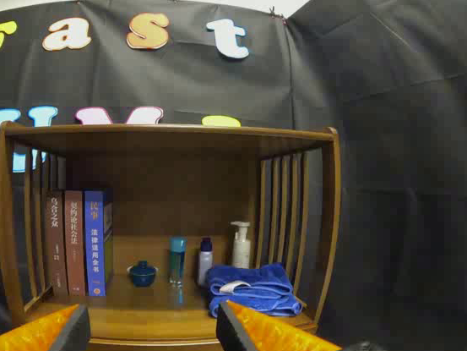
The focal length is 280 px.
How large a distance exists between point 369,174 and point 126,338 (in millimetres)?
972

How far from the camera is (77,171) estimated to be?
644 millimetres

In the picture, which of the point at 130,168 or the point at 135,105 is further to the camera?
the point at 135,105

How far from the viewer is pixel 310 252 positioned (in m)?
1.011

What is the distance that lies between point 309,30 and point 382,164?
3.042ft

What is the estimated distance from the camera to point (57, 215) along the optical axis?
1.548 feet

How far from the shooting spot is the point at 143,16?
3.846 feet

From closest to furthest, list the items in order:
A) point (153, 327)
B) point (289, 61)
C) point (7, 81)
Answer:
point (153, 327)
point (7, 81)
point (289, 61)

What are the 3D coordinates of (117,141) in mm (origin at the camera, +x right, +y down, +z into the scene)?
(-199, -71, 452)

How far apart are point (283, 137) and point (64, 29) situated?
4.210ft

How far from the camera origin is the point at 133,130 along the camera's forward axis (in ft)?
1.256

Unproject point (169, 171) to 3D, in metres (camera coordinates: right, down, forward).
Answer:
(-0.168, -0.013, 0.716)

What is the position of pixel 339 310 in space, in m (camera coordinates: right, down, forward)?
(0.477, 0.592, 0.939)

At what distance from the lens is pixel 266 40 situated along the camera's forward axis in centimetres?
135.7

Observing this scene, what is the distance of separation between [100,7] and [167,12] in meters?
0.364

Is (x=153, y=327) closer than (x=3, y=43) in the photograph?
Yes

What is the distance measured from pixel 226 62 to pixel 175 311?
1.212 meters

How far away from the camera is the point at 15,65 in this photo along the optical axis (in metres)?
0.880

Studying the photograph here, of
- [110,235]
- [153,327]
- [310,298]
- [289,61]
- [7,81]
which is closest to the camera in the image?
[153,327]

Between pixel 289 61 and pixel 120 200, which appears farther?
pixel 289 61

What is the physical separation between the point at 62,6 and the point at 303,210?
1.600 m

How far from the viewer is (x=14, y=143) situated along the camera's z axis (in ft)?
1.149

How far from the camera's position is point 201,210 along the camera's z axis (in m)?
0.735
